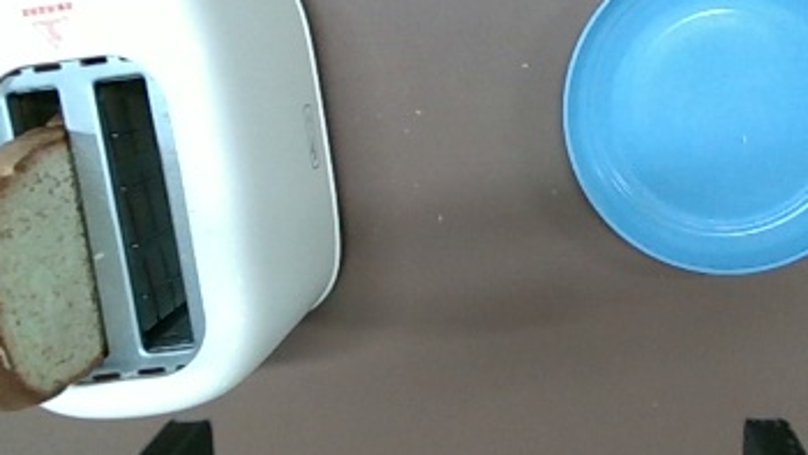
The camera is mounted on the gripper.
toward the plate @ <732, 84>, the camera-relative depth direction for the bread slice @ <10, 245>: farther
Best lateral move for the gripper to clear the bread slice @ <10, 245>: right.
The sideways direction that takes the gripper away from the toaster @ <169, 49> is right.
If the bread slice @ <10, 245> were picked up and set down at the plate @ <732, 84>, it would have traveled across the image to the right.
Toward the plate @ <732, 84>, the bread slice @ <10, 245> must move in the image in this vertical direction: up.
